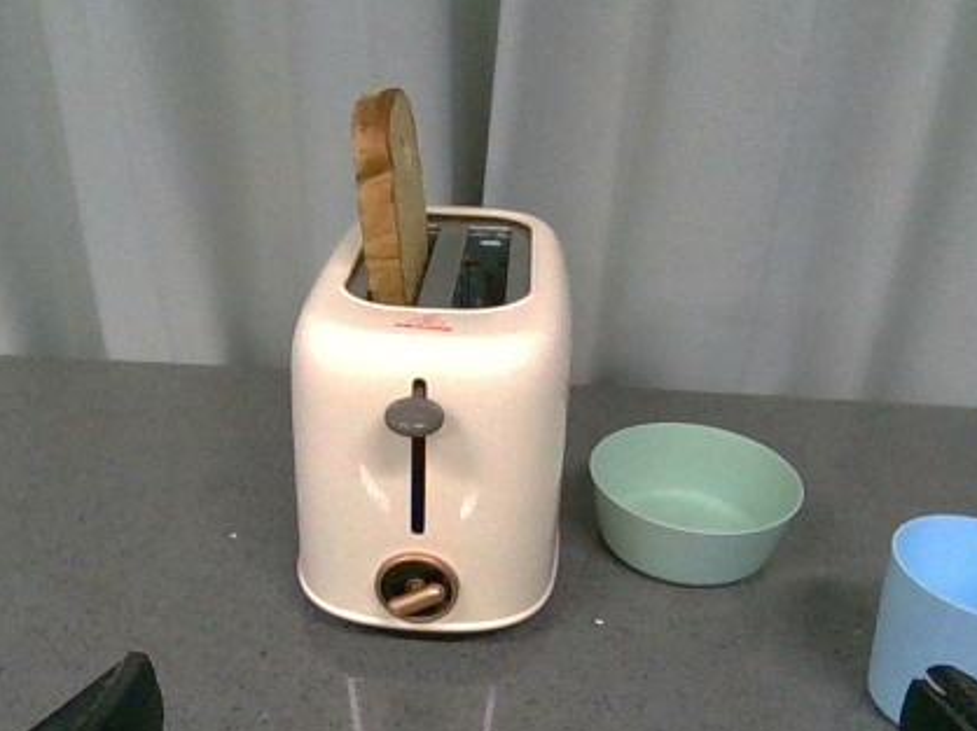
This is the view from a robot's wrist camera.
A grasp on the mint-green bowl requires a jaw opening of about 0.114 m.
